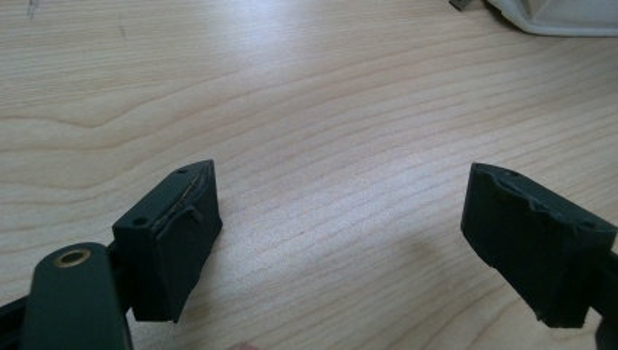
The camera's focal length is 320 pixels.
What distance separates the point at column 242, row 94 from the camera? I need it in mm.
129 millimetres or so.

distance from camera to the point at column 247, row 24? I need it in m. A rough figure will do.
The depth is 0.15 metres.

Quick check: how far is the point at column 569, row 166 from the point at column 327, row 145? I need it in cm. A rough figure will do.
It comes to 10 centimetres.

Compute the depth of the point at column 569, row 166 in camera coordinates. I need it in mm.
I'd estimate 131 millimetres.

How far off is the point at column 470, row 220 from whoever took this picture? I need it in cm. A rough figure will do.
Roughly 8 centimetres from the viewpoint.

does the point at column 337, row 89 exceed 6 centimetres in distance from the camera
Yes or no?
yes

